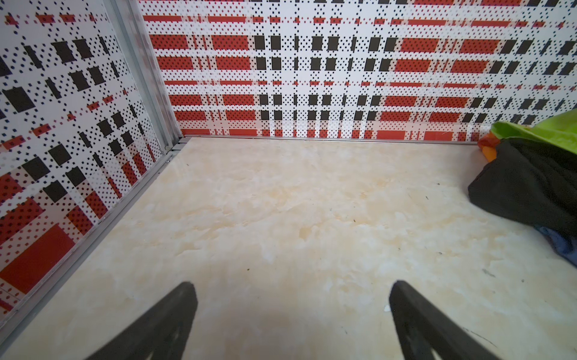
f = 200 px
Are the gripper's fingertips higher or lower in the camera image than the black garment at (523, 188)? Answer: lower
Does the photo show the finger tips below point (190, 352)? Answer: no
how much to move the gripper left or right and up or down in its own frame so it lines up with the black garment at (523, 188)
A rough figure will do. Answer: right: 30 cm and down: 4 cm
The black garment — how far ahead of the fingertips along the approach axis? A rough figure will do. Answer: about 16 cm
